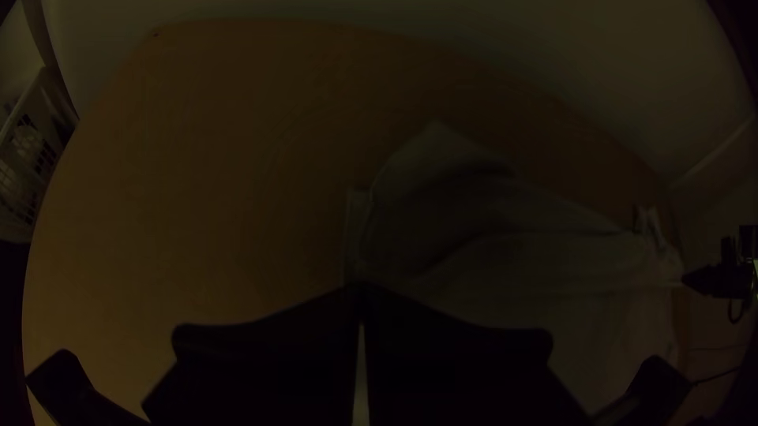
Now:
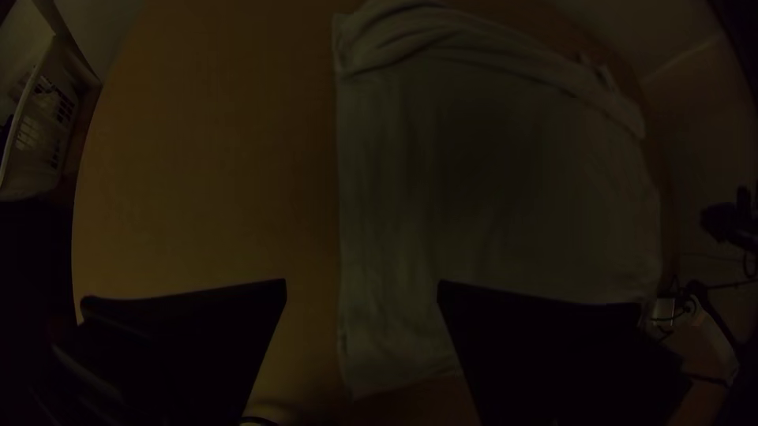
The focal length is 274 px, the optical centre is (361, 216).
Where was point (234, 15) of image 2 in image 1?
[189, 152]
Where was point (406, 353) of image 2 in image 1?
out of view
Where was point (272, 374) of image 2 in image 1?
out of view
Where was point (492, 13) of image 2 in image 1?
[560, 161]
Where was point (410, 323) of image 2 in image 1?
out of view
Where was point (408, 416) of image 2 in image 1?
out of view
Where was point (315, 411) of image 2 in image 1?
out of view
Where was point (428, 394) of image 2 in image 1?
out of view
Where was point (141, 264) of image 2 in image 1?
out of view
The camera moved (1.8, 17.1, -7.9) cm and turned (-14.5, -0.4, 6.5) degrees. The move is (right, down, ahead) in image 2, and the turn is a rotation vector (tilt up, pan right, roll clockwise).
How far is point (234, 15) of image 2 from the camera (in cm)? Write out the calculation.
Same point in image 1: (189, 152)
Lens distortion: too large to triangulate
Depth ~ 23.9 cm
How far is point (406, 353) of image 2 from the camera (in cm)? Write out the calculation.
Same point in image 1: out of view, so can't triangulate
Depth ~ 20.1 cm
